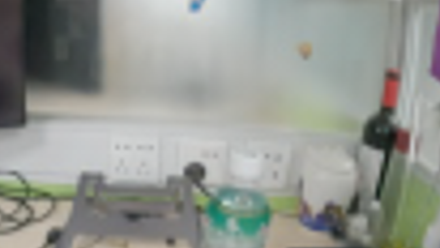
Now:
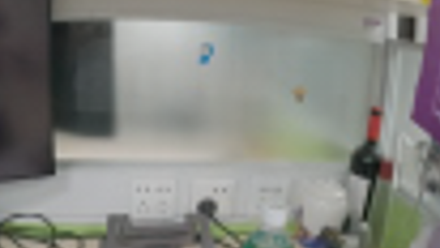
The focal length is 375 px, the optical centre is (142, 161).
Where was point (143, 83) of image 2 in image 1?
[127, 31]
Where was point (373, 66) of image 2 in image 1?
[390, 25]
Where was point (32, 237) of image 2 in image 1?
[4, 194]
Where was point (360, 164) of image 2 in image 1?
[374, 134]
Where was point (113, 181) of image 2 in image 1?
[91, 138]
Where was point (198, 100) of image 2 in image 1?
[188, 52]
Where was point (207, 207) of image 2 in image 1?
[194, 171]
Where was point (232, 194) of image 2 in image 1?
[224, 160]
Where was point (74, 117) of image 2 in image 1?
[50, 68]
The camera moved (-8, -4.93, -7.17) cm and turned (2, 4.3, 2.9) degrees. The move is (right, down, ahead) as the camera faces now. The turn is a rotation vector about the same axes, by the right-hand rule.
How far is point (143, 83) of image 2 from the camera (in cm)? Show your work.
Match in image 1: (127, 31)
Lens distortion: too large to triangulate
Estimated depth ~ 66.2 cm
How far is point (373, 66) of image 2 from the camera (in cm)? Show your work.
Match in image 1: (390, 25)
Lens distortion: too large to triangulate
Estimated depth ~ 64.3 cm
